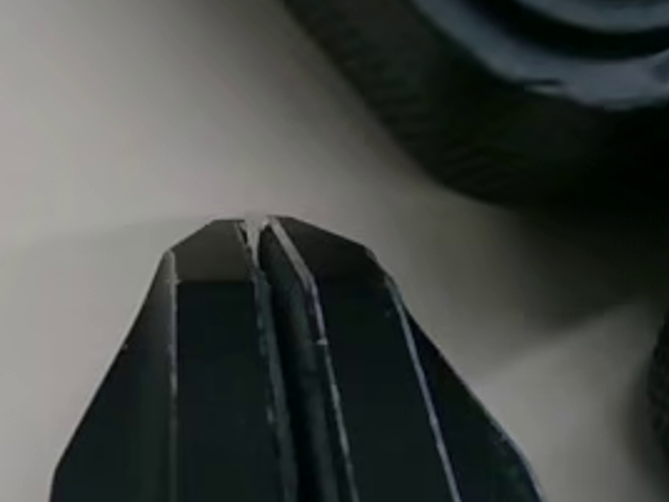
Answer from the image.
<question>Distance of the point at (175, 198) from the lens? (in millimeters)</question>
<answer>100 mm</answer>
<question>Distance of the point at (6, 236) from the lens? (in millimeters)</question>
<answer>99 mm</answer>
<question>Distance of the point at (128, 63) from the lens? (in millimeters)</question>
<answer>106 mm</answer>
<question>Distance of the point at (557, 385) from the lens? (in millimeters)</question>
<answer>95 mm</answer>
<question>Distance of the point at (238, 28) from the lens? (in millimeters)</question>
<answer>108 mm</answer>
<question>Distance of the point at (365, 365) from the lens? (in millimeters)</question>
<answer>68 mm</answer>
